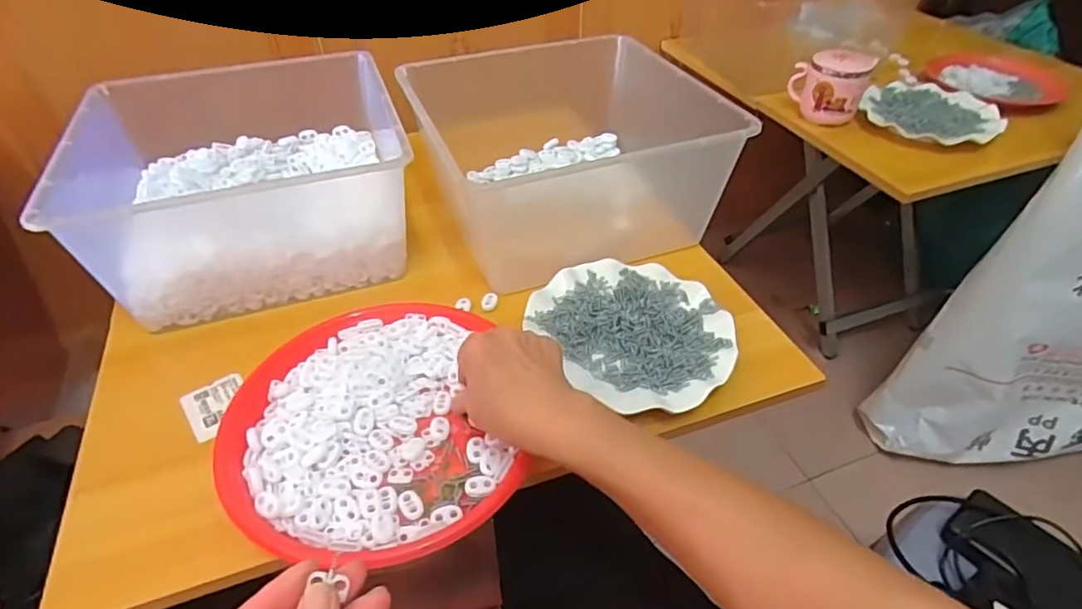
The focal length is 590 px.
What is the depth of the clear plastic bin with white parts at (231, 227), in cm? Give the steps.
Edge pixels: (19, 218), (411, 161)
Real span: about 40.7 cm
Apparent span = sqrt((411 - 19)^2 + (218 - 161)^2) = 396 px
Depth = focal length * real span / apparent span = 590 * 40.7 / 396 = 60.6 cm
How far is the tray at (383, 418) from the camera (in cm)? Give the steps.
Edge pixels: (211, 458), (527, 458)
Real span: about 24.7 cm
Apparent span = 527 - 211 = 316 px
Depth = focal length * real span / apparent span = 590 * 24.7 / 316 = 46.1 cm
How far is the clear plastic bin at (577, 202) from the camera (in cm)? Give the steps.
Edge pixels: (445, 202), (761, 122)
Real span: about 35.7 cm
Apparent span = sqrt((761 - 445)^2 + (202 - 122)^2) = 326 px
Depth = focal length * real span / apparent span = 590 * 35.7 / 326 = 64.6 cm
